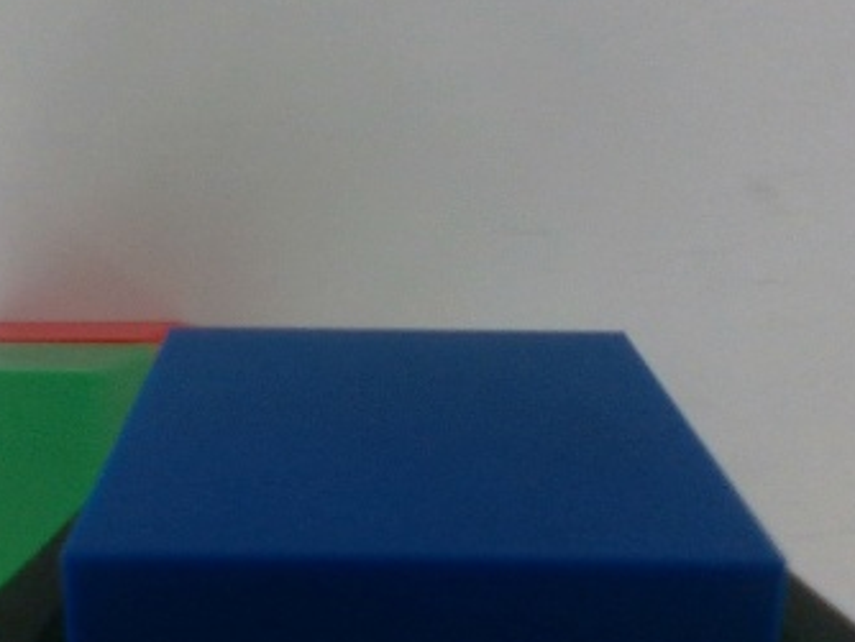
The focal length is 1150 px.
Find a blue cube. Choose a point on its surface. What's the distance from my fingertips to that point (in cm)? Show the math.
Where the fingertips would meet: at (387, 599), depth ≈ 11.9 cm
Blue cube: at (421, 540), depth ≈ 9.4 cm
Ahead = object depth - fingertip depth = 9.4 - 11.9 = -2.5 cm
Right of the fingertips ≈ 0.1 cm
Down from the fingertips ≈ -1.2 cm
Distance = √(ahead² + right² + down²) = √((-2.5)² + 0.1² + (-1.2)²) = 2.8 cm
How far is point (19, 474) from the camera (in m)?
0.183
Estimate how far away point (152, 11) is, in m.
0.284
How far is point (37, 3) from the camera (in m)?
0.284
